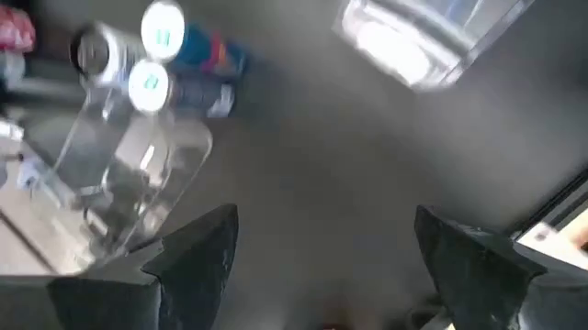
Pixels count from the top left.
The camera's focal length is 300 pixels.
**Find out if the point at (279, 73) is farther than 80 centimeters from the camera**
no

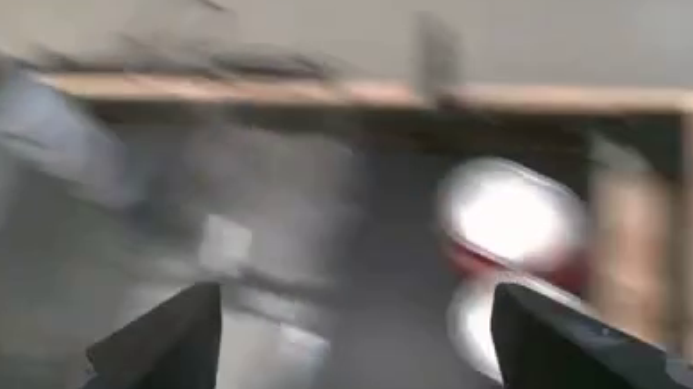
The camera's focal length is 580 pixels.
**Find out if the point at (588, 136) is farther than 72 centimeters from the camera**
no

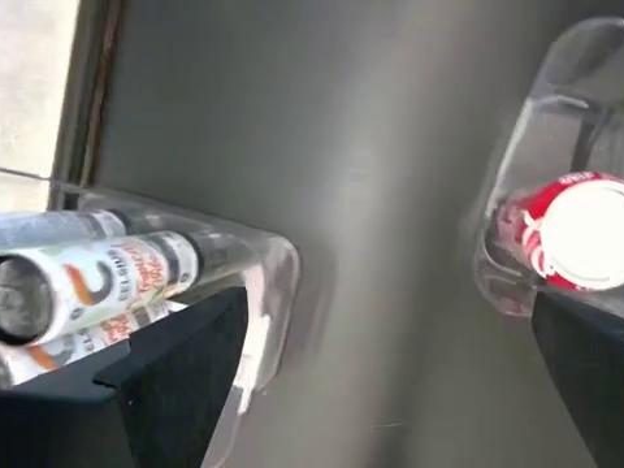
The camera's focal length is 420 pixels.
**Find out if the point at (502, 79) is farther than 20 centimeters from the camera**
yes

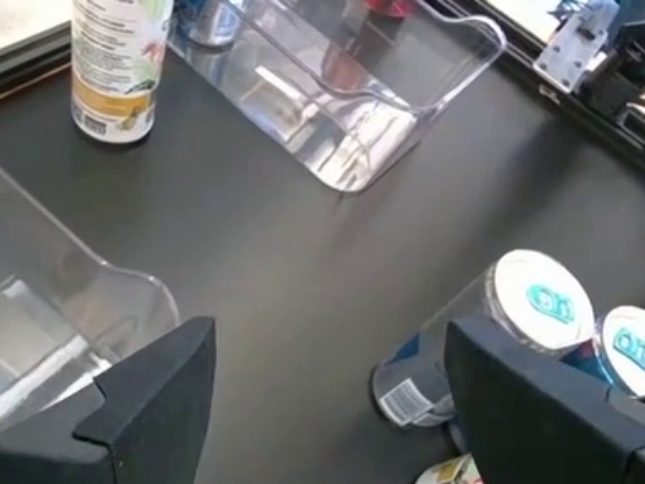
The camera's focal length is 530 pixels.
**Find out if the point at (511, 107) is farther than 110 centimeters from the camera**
no

